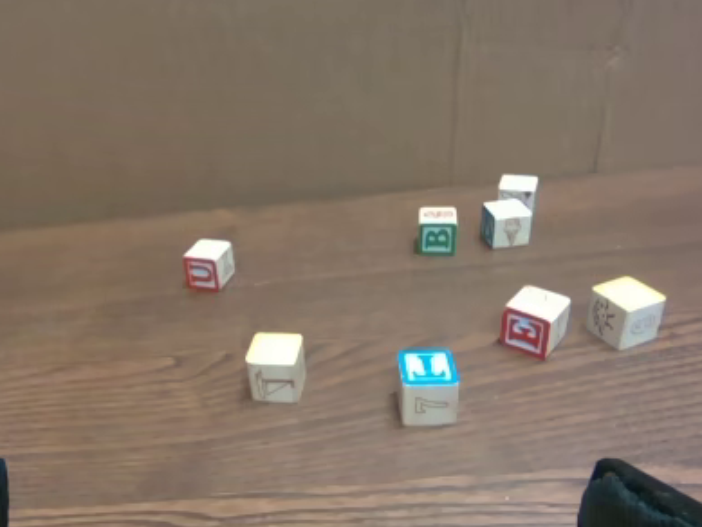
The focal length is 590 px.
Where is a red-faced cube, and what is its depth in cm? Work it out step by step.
Pixel: (535, 318)
Edges: (504, 311), (564, 331)
Apparent size = √((564 − 504)² + (331 − 311)²) = 63 px
Actual size ≈ 3.7 cm
Distance from the camera = focal length × actual size / apparent size = 590 × 3.7 / 63 = 34.7 cm
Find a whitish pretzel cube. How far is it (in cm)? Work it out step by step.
Pixel: (627, 305)
Edges: (608, 344), (640, 281)
Apparent size = √((640 − 608)² + (344 − 281)²) = 71 px
Actual size ≈ 4.4 cm
Distance from the camera = focal length × actual size / apparent size = 590 × 4.4 / 71 = 36.6 cm
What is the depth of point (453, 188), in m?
0.60
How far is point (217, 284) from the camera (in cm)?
46.8
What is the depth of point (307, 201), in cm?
61.2
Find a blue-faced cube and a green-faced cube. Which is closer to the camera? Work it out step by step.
Blue-faced cube: pixel (432, 379), depth ≈ 31.1 cm
Green-faced cube: pixel (439, 217), depth ≈ 47.6 cm
Depths: 31.1 < 47.6
Answer: blue-faced cube
